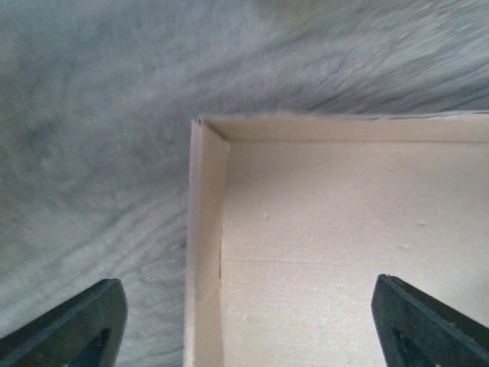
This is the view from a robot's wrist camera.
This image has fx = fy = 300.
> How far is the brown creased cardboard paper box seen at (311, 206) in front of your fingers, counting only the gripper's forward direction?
0.105 m
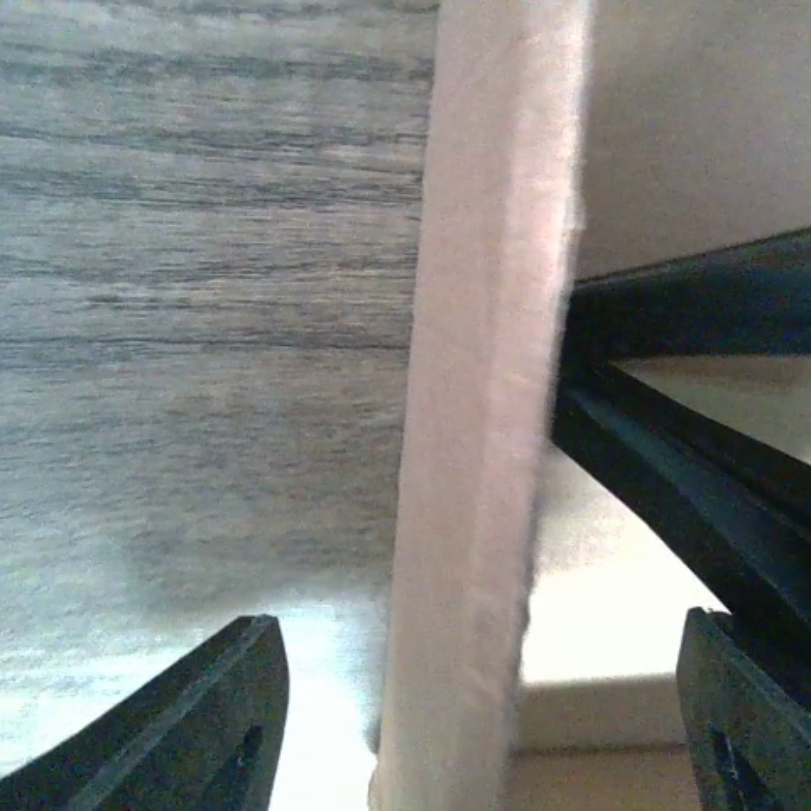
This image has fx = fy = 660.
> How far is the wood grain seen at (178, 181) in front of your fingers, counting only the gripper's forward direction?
0.036 m
